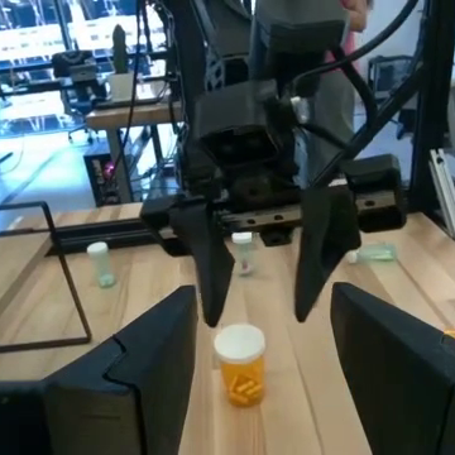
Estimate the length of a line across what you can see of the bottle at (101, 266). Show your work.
True size: about 6.7 cm
Endpoints: (96, 242), (106, 287)
Size in the image = sqrt((106 - 96)^2 + (287 - 242)^2) = 46 px
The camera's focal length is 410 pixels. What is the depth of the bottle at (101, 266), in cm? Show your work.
Depth = focal length * true size / size in the image = 410 * 6.7 / 46 = 59.7 cm
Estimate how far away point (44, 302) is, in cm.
56.7
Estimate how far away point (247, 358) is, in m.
0.351
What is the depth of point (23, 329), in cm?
51.9
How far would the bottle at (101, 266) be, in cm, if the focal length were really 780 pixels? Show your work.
Depth = focal length * true size / size in the image = 780 * 6.7 / 46 = 113.6 cm
